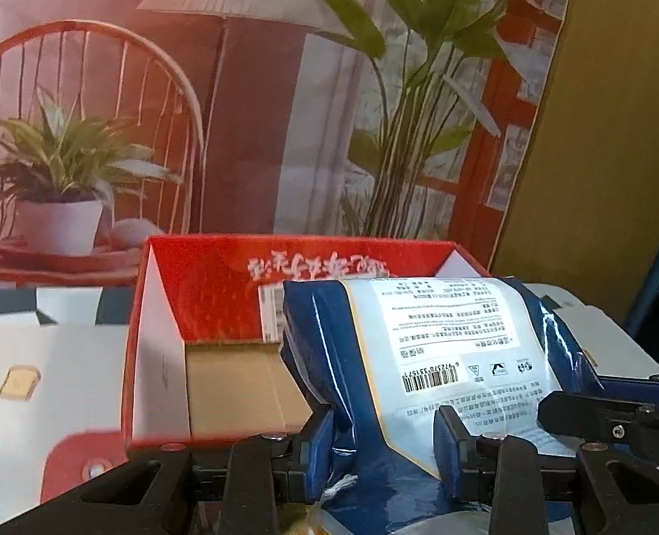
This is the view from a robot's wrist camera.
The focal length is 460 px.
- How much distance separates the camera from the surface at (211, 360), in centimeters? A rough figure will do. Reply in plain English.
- Measured from the camera, the surface at (211, 360) is 43 centimeters away.
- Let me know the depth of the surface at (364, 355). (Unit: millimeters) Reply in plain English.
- The surface at (364, 355) is at a depth of 166 millimeters.
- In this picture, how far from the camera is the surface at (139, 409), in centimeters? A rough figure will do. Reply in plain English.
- Measured from the camera, the surface at (139, 409) is 23 centimeters away.
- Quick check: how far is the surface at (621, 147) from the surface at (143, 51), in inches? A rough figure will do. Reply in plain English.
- The 3D distance between the surface at (621, 147) and the surface at (143, 51) comes to 29 inches.
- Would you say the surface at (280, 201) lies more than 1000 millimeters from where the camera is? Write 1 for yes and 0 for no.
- 0
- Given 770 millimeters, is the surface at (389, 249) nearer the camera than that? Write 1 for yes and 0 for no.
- 1
